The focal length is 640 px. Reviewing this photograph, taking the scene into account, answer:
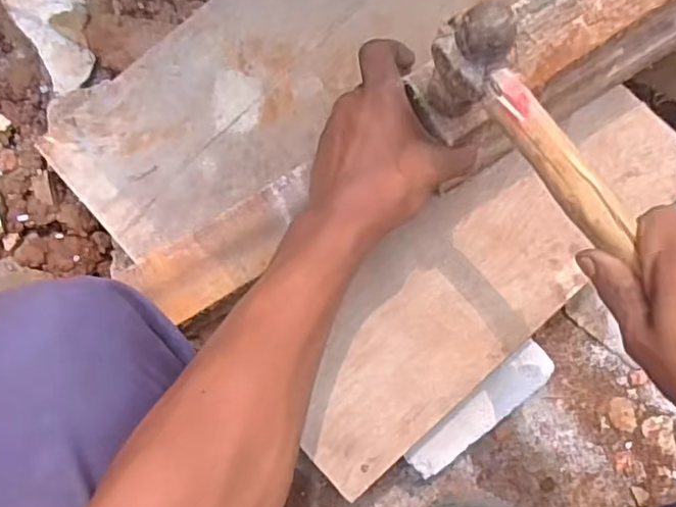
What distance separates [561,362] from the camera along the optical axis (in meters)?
0.666

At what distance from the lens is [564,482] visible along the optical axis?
65.8 cm

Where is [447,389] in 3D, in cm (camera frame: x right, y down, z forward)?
(8.6, 11.0, 50.5)

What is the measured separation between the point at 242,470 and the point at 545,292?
328 millimetres

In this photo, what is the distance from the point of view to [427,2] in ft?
1.907

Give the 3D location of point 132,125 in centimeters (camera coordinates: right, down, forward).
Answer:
(-18.0, -10.8, 55.5)

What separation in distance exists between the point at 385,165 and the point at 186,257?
162 mm

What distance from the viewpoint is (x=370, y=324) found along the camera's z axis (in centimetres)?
51.6

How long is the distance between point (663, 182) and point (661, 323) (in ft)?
0.858

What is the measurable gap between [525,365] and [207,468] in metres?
0.378

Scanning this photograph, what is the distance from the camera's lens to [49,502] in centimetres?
28.6

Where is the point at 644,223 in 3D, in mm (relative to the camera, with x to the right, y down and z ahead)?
(163, -14, 354)

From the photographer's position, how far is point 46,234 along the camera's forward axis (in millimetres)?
635

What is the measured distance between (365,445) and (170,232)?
0.237 m

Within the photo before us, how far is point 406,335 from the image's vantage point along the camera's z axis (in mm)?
515

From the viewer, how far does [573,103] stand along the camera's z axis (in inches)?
20.75

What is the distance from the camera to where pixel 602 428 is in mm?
660
